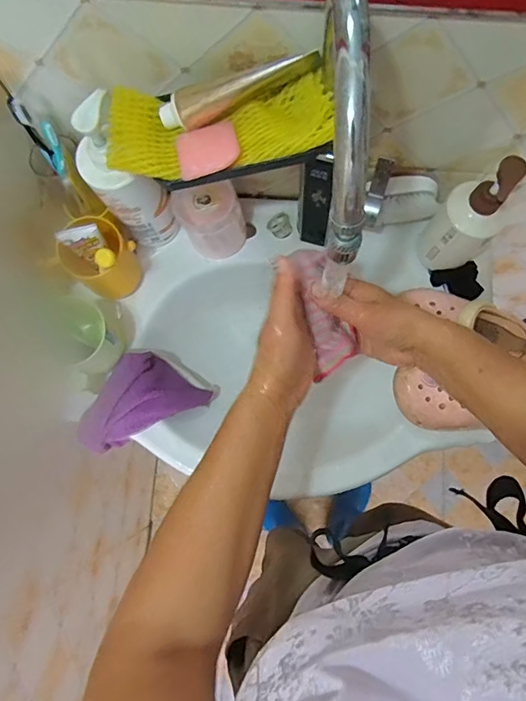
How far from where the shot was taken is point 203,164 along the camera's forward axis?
0.448 m

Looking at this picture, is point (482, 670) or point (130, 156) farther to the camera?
point (130, 156)

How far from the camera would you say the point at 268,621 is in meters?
0.486

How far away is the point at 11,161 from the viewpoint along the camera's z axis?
538mm

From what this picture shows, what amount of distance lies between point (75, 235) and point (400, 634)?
0.515 metres

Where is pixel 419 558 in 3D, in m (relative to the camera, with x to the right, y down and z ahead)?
(0.121, 0.161, 0.361)

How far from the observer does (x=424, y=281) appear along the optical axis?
0.666 m

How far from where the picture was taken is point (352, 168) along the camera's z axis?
11.34 inches

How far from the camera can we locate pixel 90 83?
1.598ft

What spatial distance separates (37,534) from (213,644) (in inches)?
15.75

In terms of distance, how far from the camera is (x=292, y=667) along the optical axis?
0.781 feet

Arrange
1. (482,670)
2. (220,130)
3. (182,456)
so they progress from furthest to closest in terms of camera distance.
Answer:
(182,456), (220,130), (482,670)

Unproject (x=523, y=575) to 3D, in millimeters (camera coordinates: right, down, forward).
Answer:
(146, 127, 263)

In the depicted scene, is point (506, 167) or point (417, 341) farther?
point (506, 167)

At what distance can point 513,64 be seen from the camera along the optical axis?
0.438 m

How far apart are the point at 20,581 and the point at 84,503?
0.734 ft

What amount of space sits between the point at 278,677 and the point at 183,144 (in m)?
0.437

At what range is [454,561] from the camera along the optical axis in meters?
0.354

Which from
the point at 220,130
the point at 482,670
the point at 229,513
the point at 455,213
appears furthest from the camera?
the point at 455,213

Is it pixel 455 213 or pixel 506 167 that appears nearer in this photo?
pixel 506 167

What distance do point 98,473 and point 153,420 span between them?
13.12 inches

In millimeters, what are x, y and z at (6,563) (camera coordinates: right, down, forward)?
(-304, 252, 553)

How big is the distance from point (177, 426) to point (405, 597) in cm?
42.8
